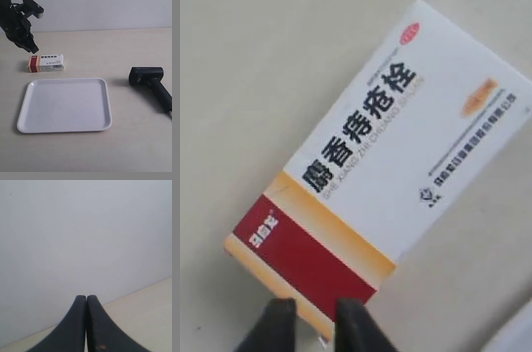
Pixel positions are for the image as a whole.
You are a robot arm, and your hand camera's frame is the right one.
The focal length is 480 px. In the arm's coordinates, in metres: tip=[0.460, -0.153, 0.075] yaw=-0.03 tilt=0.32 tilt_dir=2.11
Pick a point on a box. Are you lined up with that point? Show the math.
Box: at (381, 170)
Where the gripper would land: (350, 271)
Gap right in the picture ≈ 0.011 m
Gap up in the picture ≈ 0.040 m
Picture right, in the arm's axes = (cos(yaw), sin(yaw)) = (cos(-0.03), sin(-0.03)) = (1.000, -0.030)
Picture up, in the arm's axes = (-sin(yaw), cos(yaw)) = (0.030, 1.000)
Move = gap right · picture right + gap up · picture up = 0.011 · (1.000, -0.030) + 0.040 · (0.030, 1.000) = (0.012, 0.040) m
New position = tip + move = (0.460, -0.153) + (0.012, 0.040) = (0.472, -0.113) m
Distance to move = √(0.012² + 0.040²) = 0.042 m
Lined up (within 0.02 m)? 0.042 ≥ 0.02, so no
